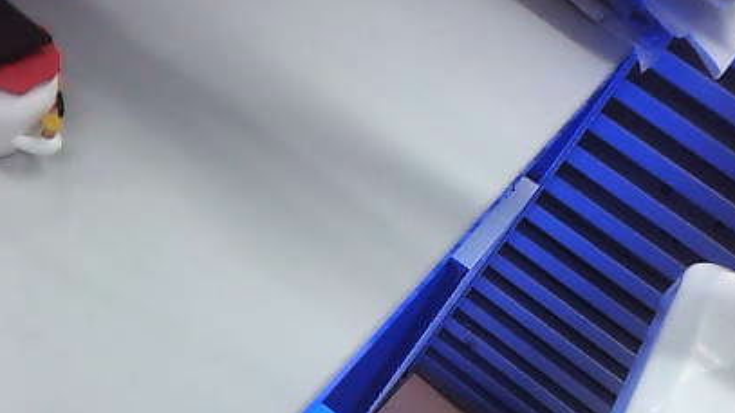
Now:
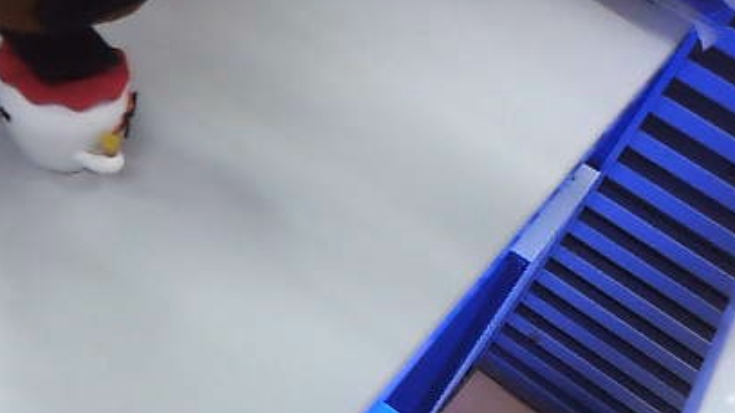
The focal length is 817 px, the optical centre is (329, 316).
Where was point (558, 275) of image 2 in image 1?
[496, 283]
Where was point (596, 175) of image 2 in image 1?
[535, 188]
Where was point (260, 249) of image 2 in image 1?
[202, 246]
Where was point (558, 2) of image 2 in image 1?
[505, 17]
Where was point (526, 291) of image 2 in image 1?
[464, 297]
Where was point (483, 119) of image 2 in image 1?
[428, 128]
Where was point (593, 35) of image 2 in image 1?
[537, 51]
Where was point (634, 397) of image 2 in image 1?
[563, 405]
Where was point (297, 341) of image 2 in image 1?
[235, 340]
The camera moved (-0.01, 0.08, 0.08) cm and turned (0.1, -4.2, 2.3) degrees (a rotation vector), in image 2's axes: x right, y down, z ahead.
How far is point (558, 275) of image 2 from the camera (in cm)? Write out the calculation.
Same point in image 1: (496, 283)
Lens distortion: small
With the camera's turn undone = (496, 283) rotated by (-0.1, 4.2, -2.3) degrees = (558, 276)
Shift in y = 276 - 275 = 1 px, too small to triangulate
Depth by eye ≈ 118.7 cm
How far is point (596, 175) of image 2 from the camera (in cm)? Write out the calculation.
Same point in image 1: (535, 188)
Lens distortion: small
With the camera's turn undone = (535, 188) rotated by (-0.1, 4.2, -2.3) degrees = (594, 177)
Shift in x = 594 - 596 = -2 px, too small to triangulate
Depth by eye ≈ 101.1 cm
